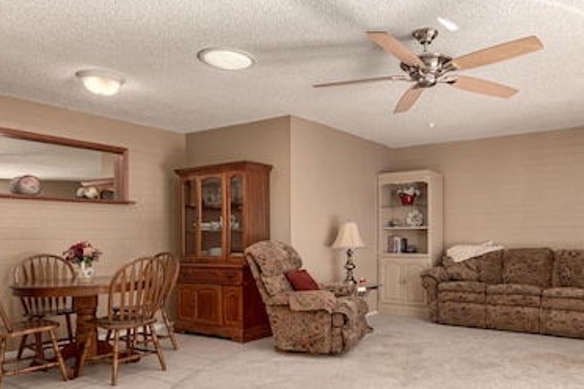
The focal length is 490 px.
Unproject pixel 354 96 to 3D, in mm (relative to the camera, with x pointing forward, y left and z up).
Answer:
(4726, -611, 931)

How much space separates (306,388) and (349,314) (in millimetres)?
1032

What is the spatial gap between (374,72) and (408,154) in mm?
3298

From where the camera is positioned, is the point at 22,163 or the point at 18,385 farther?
the point at 22,163

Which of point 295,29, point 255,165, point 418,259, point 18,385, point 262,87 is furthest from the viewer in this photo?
point 418,259

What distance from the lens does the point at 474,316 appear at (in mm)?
5352

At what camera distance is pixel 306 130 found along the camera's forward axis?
5.71 m

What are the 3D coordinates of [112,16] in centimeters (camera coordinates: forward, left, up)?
(322, 105, 106)

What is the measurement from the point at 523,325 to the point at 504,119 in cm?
235

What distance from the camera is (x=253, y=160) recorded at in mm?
5790

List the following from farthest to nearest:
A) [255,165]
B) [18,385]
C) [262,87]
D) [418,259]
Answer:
[418,259], [255,165], [262,87], [18,385]

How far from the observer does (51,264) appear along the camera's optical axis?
5.10 m

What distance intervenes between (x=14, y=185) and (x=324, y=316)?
3.19 meters

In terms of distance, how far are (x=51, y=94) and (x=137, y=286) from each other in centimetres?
215

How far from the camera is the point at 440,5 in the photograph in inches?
111

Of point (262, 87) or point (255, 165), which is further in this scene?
point (255, 165)

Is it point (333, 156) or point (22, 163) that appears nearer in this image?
point (22, 163)

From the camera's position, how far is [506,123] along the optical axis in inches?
220

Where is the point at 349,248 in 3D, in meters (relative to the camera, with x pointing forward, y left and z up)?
(5.84, -0.71, -0.66)

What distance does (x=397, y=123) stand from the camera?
5.75 metres

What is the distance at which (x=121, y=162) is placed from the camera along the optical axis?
19.3 feet

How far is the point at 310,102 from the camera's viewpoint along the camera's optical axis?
197 inches

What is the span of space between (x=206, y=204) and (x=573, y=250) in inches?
171
